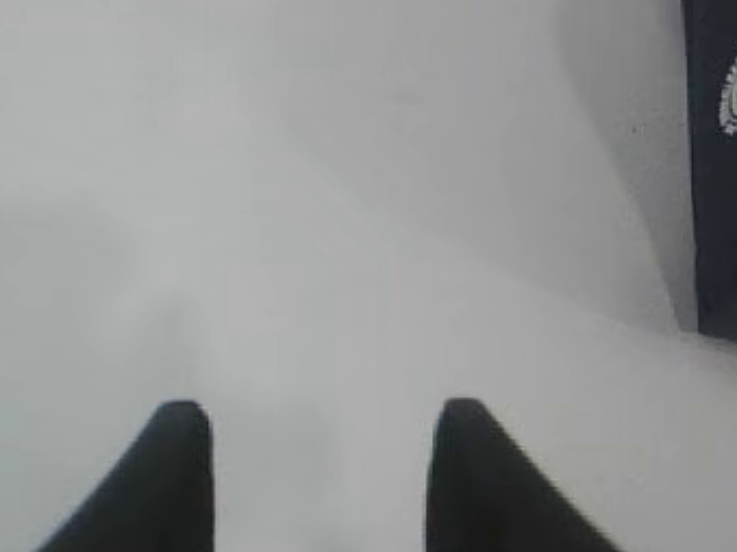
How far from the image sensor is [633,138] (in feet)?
1.50

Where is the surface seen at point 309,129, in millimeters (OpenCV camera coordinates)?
(-26, -64, 463)

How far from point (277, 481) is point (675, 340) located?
0.508ft

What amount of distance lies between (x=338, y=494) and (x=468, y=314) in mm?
87

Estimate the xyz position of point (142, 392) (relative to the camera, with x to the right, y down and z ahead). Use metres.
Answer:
(-0.084, 0.043, 0.395)

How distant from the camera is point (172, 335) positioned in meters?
0.41

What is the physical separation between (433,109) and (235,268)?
0.382 feet

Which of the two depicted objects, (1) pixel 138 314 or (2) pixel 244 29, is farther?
(2) pixel 244 29

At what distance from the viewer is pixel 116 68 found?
0.48m

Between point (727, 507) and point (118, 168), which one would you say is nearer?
point (727, 507)

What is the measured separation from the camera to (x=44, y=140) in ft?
1.51

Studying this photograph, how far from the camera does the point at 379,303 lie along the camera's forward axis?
1.361 ft

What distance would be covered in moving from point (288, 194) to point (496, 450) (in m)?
0.34

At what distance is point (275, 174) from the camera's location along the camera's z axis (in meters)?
0.45

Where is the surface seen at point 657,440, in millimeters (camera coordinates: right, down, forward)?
(100, 56, 385)

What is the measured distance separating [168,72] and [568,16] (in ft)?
0.62

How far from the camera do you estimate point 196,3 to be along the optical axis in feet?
1.67

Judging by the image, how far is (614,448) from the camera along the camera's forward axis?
0.38m

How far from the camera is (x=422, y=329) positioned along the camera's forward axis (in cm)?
40.9

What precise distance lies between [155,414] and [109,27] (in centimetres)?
21.4

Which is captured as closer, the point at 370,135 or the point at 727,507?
the point at 727,507
